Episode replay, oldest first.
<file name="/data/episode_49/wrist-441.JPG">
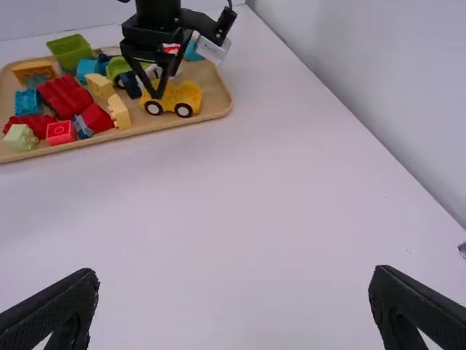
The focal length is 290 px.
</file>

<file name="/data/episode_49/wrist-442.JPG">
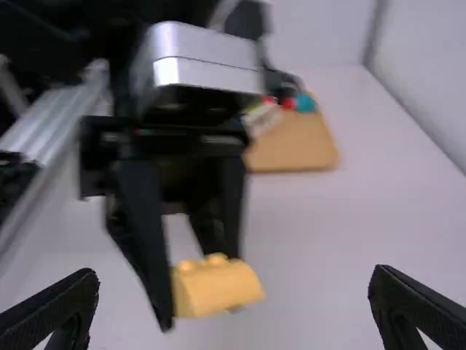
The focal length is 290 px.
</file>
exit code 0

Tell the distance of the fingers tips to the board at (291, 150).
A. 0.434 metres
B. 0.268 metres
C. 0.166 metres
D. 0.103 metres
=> A
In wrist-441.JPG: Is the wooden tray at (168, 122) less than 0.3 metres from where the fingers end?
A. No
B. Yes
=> A
